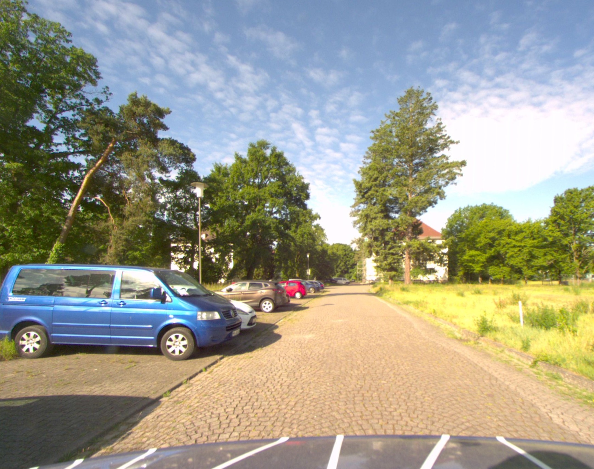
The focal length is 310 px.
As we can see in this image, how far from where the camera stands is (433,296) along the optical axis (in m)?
23.9

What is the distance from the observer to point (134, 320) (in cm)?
656

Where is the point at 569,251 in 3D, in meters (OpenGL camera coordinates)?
(34.22, -1.81, -34.85)

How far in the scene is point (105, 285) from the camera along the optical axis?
6.89m

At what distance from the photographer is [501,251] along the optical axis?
4321 cm

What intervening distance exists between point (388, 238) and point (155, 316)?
42.0m

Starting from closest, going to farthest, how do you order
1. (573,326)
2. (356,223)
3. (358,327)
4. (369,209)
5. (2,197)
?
(573,326), (358,327), (2,197), (369,209), (356,223)

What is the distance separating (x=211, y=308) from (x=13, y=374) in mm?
3587

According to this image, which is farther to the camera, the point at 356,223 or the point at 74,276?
the point at 356,223

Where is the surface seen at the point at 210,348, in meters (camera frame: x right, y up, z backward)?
(-1.74, -2.36, -6.49)

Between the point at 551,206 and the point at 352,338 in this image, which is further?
the point at 551,206

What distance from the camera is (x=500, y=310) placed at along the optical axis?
509 inches

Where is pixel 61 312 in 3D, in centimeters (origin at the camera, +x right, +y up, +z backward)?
(-463, -161, -684)

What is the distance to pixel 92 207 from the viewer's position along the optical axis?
36308 mm

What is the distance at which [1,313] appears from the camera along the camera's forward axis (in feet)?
23.1

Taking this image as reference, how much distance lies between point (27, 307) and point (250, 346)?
4.62 m

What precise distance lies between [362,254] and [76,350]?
45.9m

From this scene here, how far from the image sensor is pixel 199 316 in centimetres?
653

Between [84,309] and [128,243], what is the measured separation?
28.4m

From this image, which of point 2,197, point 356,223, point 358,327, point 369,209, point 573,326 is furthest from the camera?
point 356,223

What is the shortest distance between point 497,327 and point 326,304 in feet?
40.9

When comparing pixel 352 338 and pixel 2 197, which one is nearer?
pixel 352 338

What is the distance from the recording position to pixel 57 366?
22.3 feet
